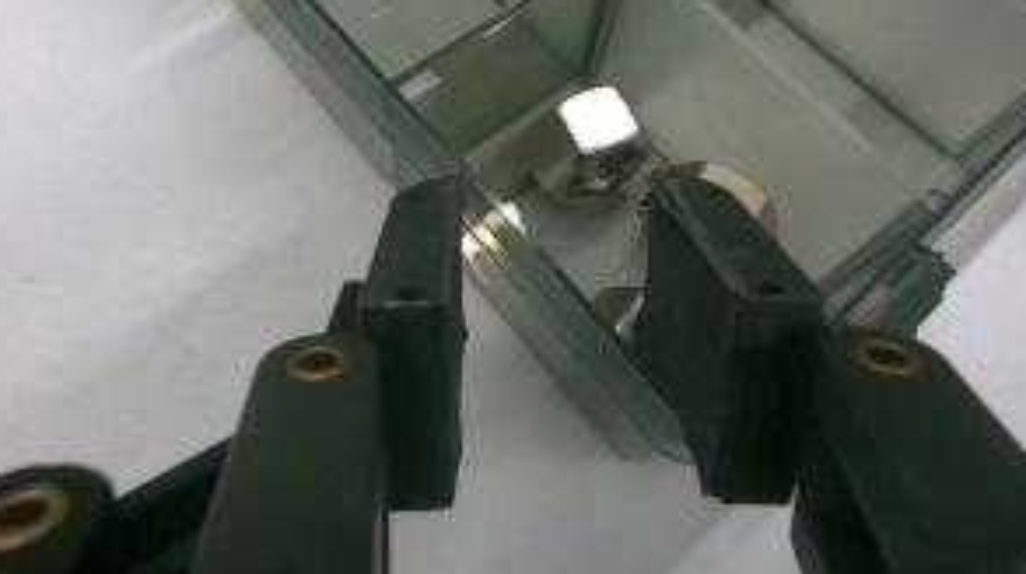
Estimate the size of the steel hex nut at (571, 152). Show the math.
Actual span ≈ 2.0 cm
Edges: (532, 173), (635, 121)
Span in the image = √((635 − 532)² + (173 − 121)²) = 115 px
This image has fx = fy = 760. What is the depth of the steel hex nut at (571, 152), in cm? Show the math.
Distance from the camera = focal length × actual span ÷ span in the image = 760 × 2.0 ÷ 115 = 13.2 cm
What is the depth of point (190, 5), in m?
0.165
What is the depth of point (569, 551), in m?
0.121
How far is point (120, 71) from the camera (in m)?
0.156
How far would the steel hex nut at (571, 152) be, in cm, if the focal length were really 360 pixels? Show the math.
Distance from the camera = focal length × actual span ÷ span in the image = 360 × 2.0 ÷ 115 = 6.3 cm
